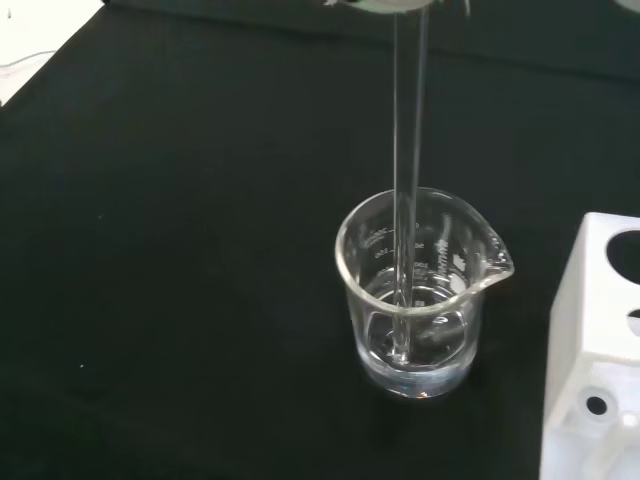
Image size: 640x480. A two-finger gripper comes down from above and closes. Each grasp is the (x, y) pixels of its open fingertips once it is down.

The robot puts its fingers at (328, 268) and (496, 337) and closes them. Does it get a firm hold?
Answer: Yes

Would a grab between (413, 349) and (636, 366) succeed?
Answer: No

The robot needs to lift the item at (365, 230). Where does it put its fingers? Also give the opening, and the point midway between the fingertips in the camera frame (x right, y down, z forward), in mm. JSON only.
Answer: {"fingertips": [[325, 280], [521, 285]], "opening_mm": 90, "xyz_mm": [46, 20, 286]}

